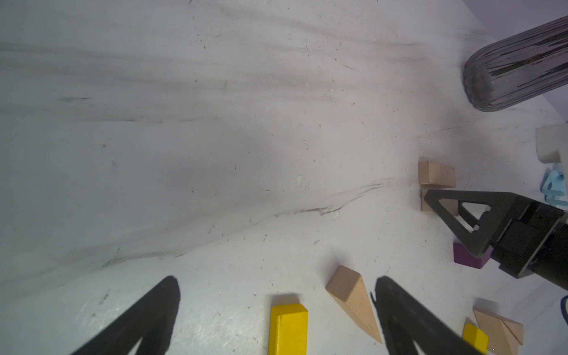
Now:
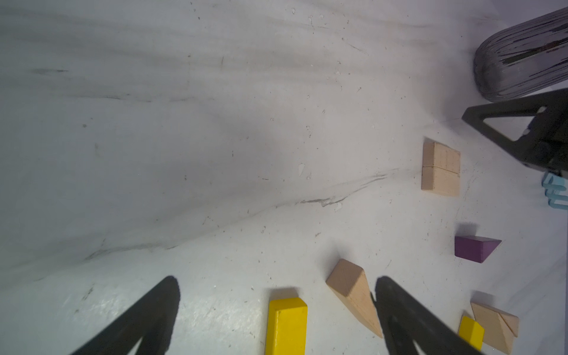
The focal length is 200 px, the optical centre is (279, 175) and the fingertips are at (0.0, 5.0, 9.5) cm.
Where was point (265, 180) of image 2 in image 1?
[265, 190]
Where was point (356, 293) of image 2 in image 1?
[355, 298]
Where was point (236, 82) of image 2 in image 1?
[238, 102]
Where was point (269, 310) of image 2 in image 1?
[271, 315]
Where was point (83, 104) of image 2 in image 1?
[102, 127]
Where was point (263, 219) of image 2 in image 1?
[264, 227]
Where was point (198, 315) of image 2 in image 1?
[204, 320]
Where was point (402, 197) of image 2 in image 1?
[398, 205]
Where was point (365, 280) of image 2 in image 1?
[363, 286]
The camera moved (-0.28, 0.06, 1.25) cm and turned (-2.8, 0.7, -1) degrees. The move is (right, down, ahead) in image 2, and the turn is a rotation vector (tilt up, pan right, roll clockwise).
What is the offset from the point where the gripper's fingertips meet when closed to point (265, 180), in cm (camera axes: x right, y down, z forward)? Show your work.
In image 1: (265, 190)
Lens distortion: small
Corrected for the turn = (265, 190) rotated by (2.8, -0.7, 1) degrees = (262, 180)
Parallax in x = 262 − 265 = -3 px, too small to triangulate
Depth by eye ≈ 16.8 cm
Right of the camera = (x − centre x) × depth / focal length = (265 − 279) × 16.8 / 200 = -1.2 cm
Down from the camera = (y − centre y) × depth / focal length = (180 − 175) × 16.8 / 200 = 0.4 cm
Offset = (right, down, depth) − fingertips = (-1.2, 0.4, 16.8) − (0.0, 5.0, 9.5) = (-1.2, -4.6, 7.3) cm
Between the fingers? no
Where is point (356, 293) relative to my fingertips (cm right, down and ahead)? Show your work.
In image 1: (355, 298)
Lens distortion: small
Corrected for the turn = (355, 298) rotated by (2.8, -0.7, 1) degrees = (348, 286)
Parallax in x = 348 − 356 = -8 px, too small to triangulate
Depth by eye ≈ 16.7 cm
Right of the camera ≈ 6.5 cm
Down from the camera ≈ 9.3 cm
Offset = (right, down, depth) − fingertips = (6.5, 9.3, 16.7) − (0.0, 5.0, 9.5) = (6.5, 4.3, 7.2) cm
Between the fingers? no
